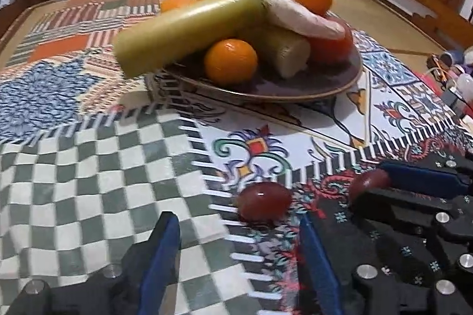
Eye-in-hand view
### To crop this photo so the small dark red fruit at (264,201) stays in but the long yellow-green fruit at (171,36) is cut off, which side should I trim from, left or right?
left

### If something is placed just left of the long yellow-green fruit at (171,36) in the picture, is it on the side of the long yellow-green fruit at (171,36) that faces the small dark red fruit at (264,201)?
no

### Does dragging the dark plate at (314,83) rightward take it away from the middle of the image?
yes

